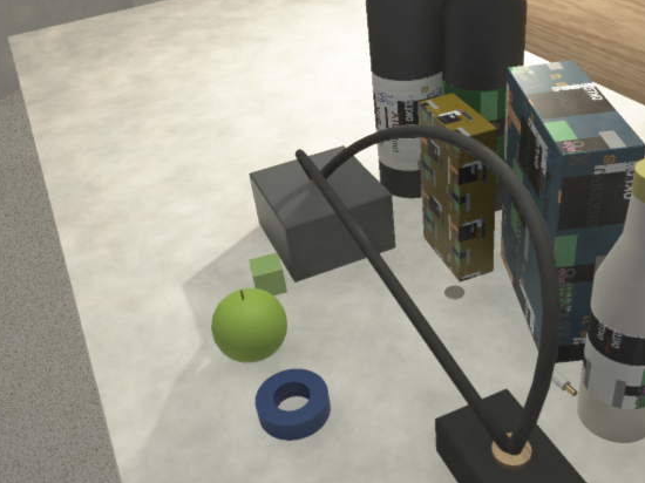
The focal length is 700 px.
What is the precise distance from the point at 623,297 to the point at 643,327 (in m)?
0.026

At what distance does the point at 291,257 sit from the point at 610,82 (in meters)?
0.707

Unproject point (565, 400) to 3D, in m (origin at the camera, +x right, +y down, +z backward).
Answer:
(0.204, 0.133, -0.584)

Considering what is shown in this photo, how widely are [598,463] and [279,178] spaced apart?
437 millimetres

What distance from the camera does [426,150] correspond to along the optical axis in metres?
0.707

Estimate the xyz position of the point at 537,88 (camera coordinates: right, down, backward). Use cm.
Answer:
(18.1, -12.9, -58.3)

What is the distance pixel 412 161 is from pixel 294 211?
7.02 inches

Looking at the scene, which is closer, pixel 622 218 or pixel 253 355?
pixel 622 218

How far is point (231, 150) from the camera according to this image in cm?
101.5

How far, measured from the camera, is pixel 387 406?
0.603 metres

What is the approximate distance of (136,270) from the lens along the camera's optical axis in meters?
0.806

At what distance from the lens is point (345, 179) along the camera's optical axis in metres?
0.770

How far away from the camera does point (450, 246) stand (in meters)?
0.716

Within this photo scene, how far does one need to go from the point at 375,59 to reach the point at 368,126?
255 mm

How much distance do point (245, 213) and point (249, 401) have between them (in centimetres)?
30.6

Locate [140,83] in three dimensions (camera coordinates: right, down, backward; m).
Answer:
(-0.328, -0.283, -1.263)

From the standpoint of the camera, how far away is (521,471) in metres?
0.487

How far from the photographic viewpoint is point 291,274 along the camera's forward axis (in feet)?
2.477

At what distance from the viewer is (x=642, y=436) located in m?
0.542
